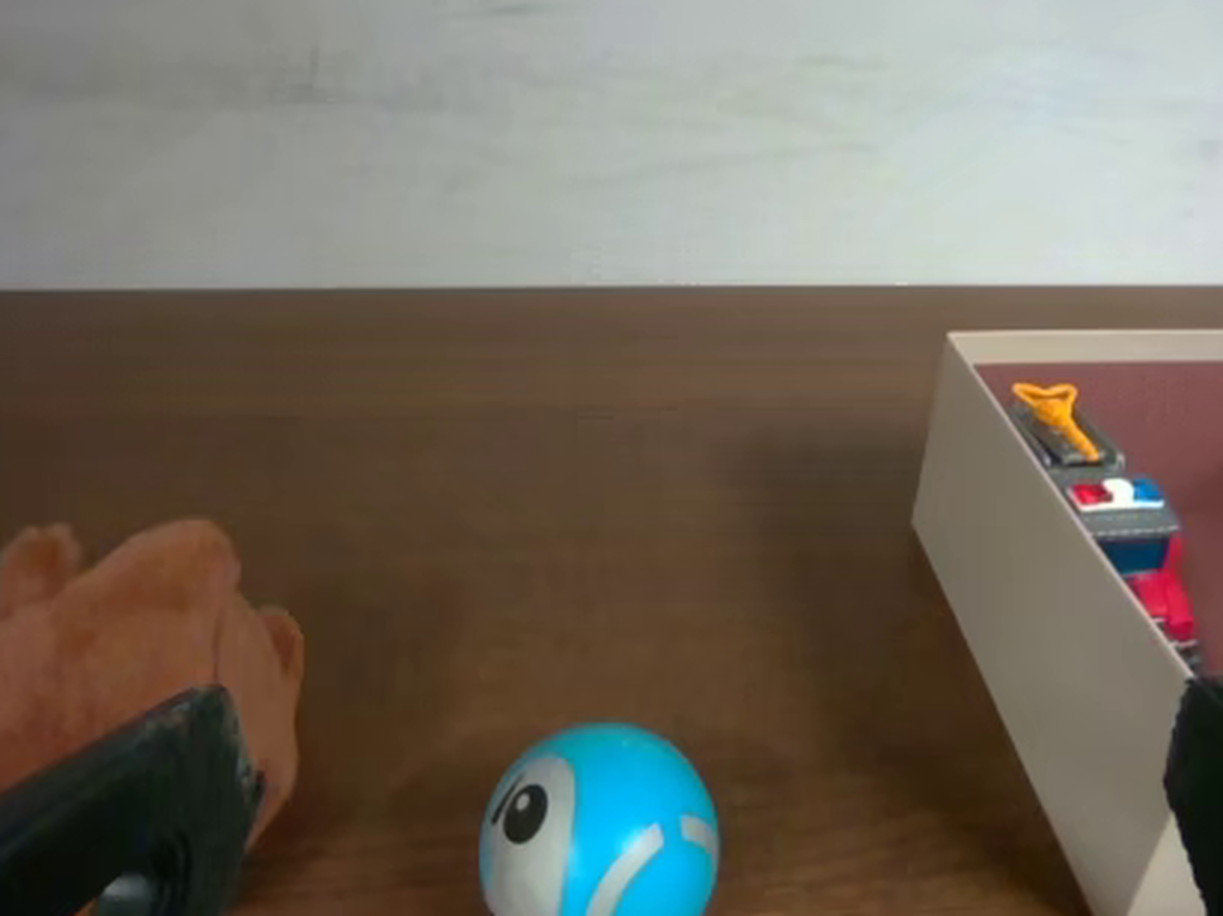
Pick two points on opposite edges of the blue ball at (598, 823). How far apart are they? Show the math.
Actual size ≈ 5.5 cm
Edge pixels: (483, 823), (715, 823)
Size in the image = 715 − 483 = 232 px
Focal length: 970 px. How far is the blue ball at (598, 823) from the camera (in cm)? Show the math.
Depth = focal length × actual size / size in the image = 970 × 5.5 / 232 = 23.0 cm
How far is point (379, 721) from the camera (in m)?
0.31
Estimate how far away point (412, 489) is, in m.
0.42
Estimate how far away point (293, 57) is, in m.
0.53
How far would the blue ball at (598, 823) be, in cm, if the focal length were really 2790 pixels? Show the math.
Depth = focal length × actual size / size in the image = 2790 × 5.5 / 232 = 66.1 cm
